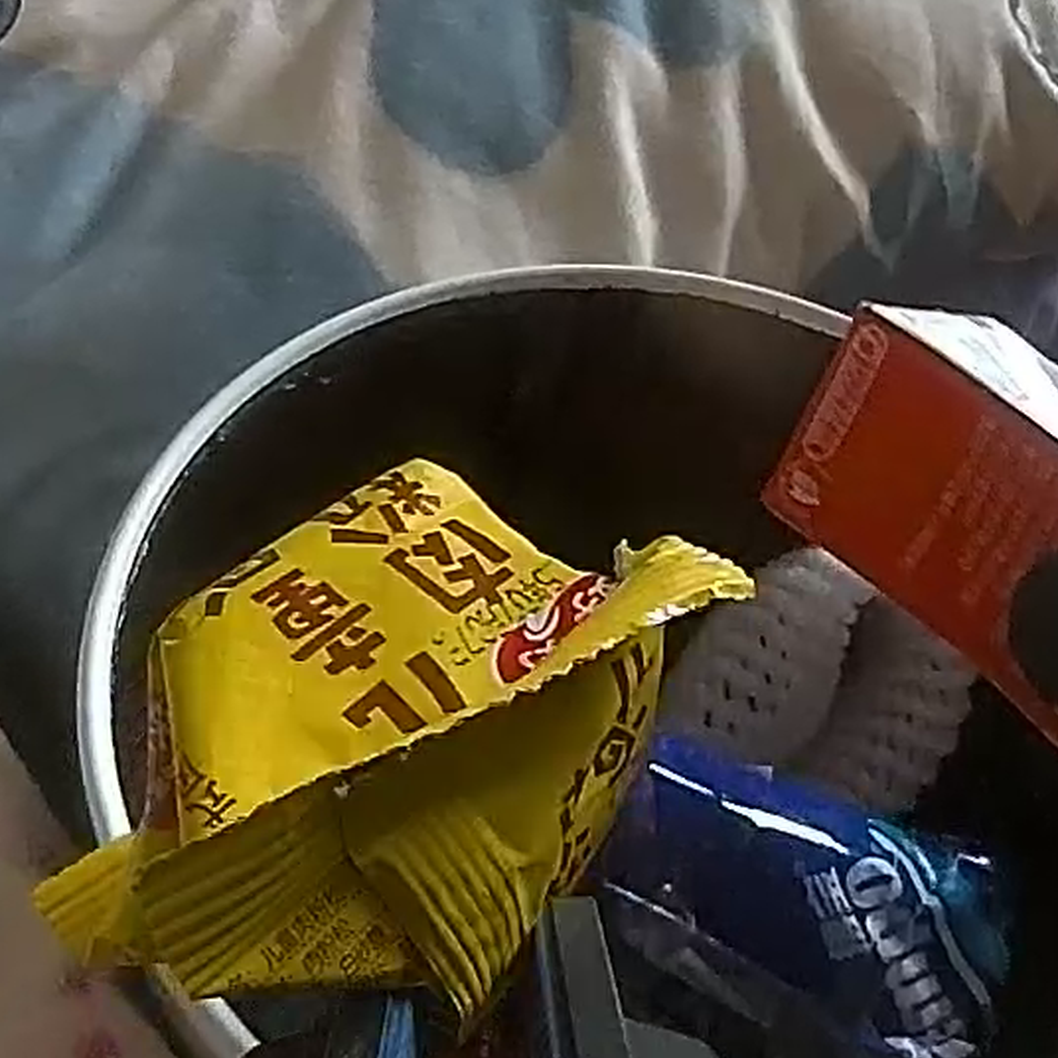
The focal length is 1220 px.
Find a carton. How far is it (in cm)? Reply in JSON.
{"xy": [950, 482], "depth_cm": 14.6}
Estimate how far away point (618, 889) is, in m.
0.19
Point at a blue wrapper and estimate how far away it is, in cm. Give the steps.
Position in the image: (835, 905)
Edges: (762, 1038), (855, 805)
Apparent size = sqrt((855 - 762)^2 + (1038 - 805)^2) = 251 px
Physical size: about 4.4 cm
Depth = focal length * physical size / apparent size = 1220 * 4.4 / 251 = 21.4 cm
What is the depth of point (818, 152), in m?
0.32
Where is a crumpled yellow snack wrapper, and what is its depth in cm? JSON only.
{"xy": [403, 747], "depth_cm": 10.1}
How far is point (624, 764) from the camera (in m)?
0.12
